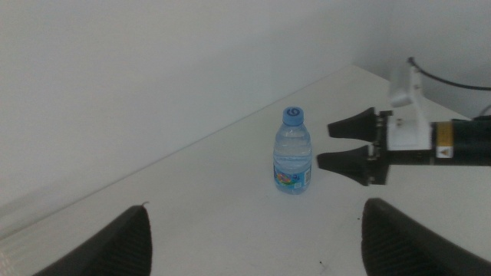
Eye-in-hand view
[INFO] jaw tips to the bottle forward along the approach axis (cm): 38
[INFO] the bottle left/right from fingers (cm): right: 7
